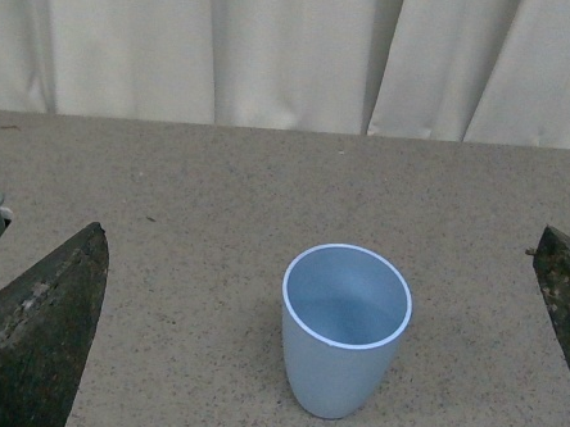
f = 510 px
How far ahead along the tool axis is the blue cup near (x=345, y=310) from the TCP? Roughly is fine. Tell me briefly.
Still 185 mm.
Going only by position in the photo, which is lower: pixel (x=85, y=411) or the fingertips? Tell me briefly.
Pixel (x=85, y=411) is lower in the photo.
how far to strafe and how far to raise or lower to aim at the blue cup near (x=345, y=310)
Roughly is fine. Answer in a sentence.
Shift it 46 mm right and 218 mm down.
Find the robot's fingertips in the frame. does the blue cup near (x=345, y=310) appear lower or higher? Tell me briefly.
In the frame, the blue cup near (x=345, y=310) appears lower than the robot's fingertips.
